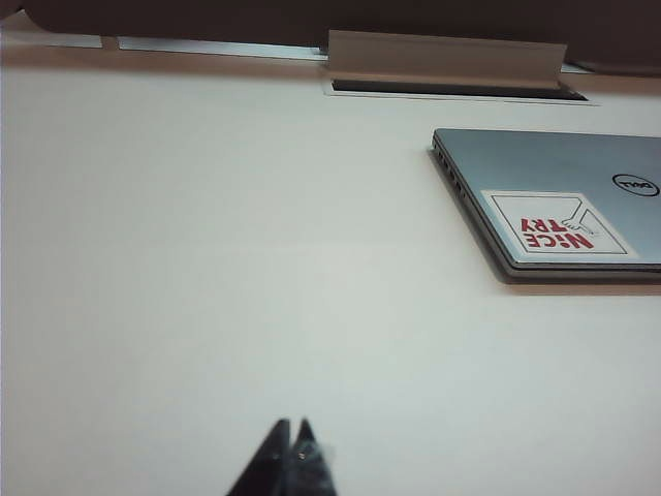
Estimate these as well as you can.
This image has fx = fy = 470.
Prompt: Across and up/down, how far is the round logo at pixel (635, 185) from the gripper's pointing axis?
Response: The in-plane displacement from the gripper axis to the round logo at pixel (635, 185) amounts to 273 mm right and 76 mm down.

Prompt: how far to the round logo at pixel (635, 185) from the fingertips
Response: About 440 mm from the round logo at pixel (635, 185).

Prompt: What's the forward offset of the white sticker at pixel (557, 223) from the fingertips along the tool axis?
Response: Looks like 262 mm.

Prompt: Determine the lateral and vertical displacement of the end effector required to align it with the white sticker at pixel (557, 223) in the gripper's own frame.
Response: Aligning the claw with the white sticker at pixel (557, 223) in the gripper's own frame takes 174 mm right and 78 mm down.

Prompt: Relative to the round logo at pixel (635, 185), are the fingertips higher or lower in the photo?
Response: The fingertips are lower in the photo.

